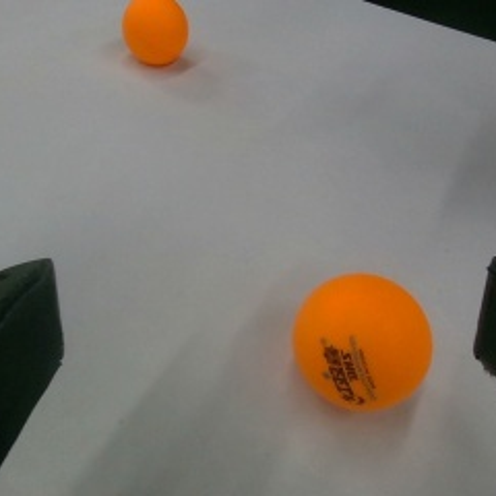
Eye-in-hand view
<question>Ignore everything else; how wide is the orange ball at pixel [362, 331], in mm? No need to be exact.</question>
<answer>38</answer>
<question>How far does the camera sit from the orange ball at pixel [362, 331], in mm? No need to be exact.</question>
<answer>119</answer>
